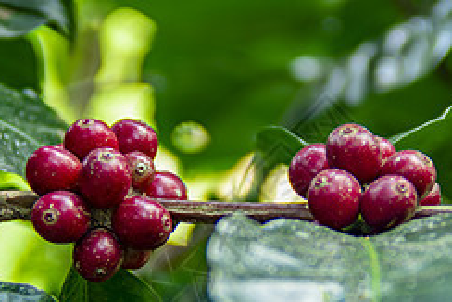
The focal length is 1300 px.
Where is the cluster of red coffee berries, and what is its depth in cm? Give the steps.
Position in the image: (102, 195)
Edges: (82, 119), (125, 267)
Apparent span = √((125 − 82)² + (267 − 119)²) = 154 px
Real span ≈ 3.8 cm
Distance = focal length × real span ÷ apparent span = 1300 × 3.8 ÷ 154 = 32.1 cm
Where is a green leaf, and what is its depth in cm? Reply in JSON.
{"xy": [356, 293], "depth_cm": 26.1}
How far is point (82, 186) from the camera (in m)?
0.321
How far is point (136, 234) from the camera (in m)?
0.317
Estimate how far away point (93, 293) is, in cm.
35.4
